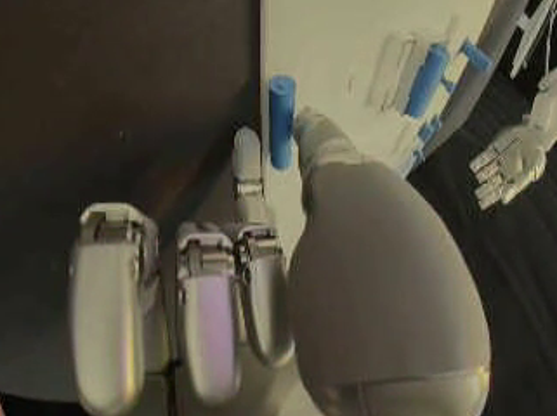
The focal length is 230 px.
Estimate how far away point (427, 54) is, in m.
0.166
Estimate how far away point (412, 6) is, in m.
0.148
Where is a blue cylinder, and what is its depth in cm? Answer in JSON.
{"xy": [281, 120], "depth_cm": 12.6}
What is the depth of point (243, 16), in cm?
9.3
